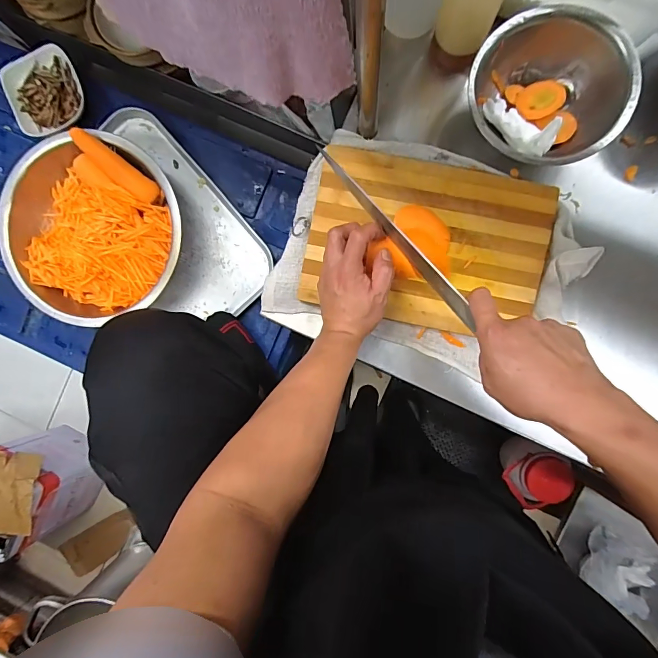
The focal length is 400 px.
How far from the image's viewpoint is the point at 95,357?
0.385 m

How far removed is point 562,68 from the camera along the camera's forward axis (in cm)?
49.9

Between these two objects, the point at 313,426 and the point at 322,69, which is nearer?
the point at 313,426

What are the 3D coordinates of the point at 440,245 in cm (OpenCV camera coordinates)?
(13.7, -10.1, 49.0)

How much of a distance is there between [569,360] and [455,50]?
41.2 cm

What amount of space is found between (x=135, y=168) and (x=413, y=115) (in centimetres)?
52.5

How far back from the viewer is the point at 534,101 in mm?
497

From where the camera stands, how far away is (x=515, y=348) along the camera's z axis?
1.066ft

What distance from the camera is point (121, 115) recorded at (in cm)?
80.4

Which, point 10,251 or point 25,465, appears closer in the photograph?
point 10,251

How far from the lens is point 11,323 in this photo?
89.9 cm

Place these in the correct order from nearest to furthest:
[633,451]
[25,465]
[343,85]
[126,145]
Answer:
[633,451]
[343,85]
[126,145]
[25,465]

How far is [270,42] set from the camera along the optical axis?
395 millimetres

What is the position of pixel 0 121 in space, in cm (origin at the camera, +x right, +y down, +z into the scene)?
(-69.9, -44.0, 86.2)

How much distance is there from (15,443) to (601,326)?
161.9 cm

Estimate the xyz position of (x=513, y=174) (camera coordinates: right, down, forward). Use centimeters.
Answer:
(24.4, -20.2, 53.0)

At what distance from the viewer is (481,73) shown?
18.32 inches

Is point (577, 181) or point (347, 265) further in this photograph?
point (577, 181)

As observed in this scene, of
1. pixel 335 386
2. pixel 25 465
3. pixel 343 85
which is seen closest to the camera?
pixel 335 386

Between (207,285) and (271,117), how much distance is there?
0.353 metres

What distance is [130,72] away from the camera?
819mm

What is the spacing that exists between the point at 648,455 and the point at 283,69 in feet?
1.573

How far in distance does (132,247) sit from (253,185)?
26.4 centimetres
